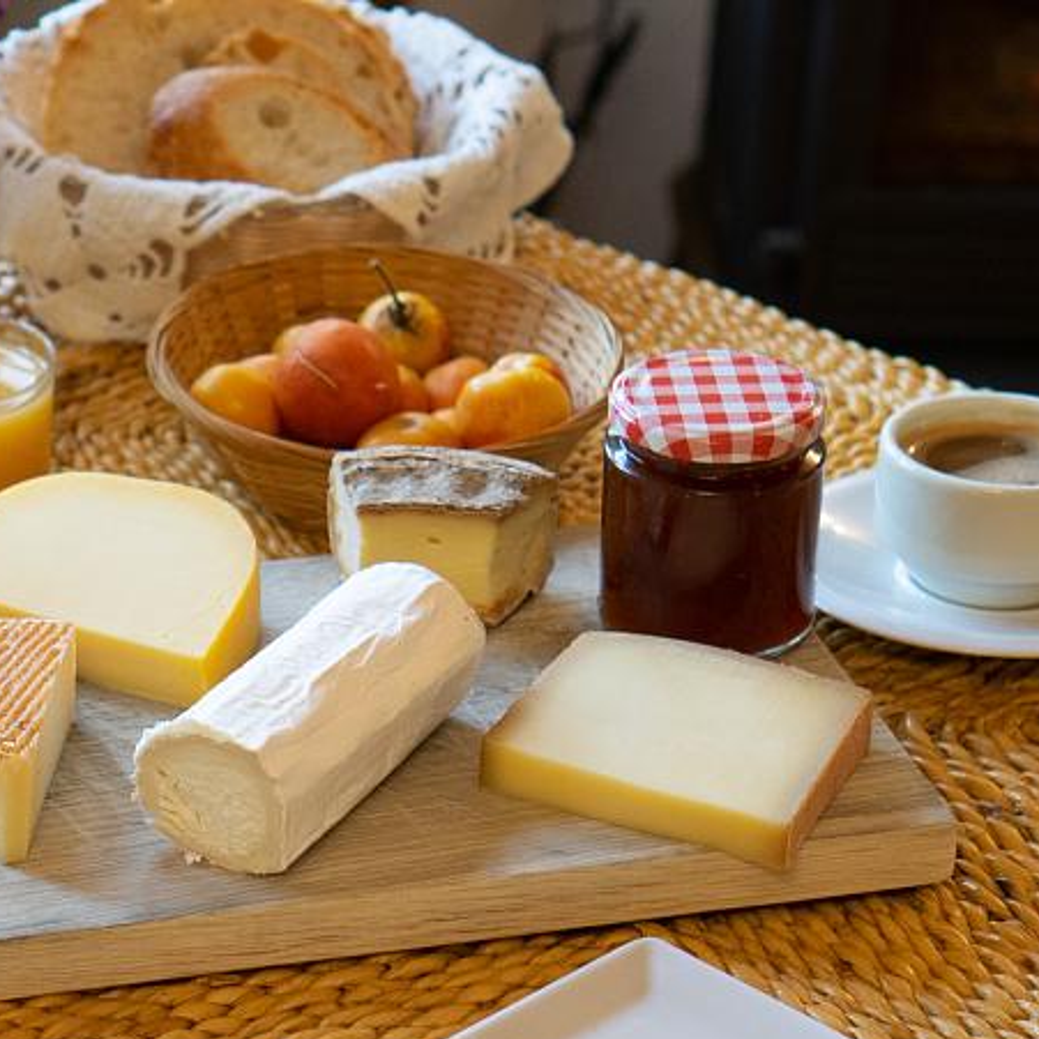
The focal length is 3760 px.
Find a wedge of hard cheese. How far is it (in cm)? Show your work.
Pixel: (680, 745)
Edge pixels: (494, 729), (867, 749)
Size in the image = √((867 − 494)² + (749 − 729)²) = 374 px
Real size ≈ 12.4 cm
Distance = focal length × real size ÷ size in the image = 3760 × 12.4 ÷ 374 = 124.7 cm
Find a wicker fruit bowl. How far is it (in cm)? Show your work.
Pixel: (346, 293)
Edge pixels: (148, 372), (613, 330)
Size in the image = √((613 − 148)² + (372 − 330)²) = 467 px
Real size ≈ 18.9 cm
Distance = focal length × real size ÷ size in the image = 3760 × 18.9 ÷ 467 = 152.2 cm
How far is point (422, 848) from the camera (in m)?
1.227
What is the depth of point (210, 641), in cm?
129.7
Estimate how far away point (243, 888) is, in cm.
120.8
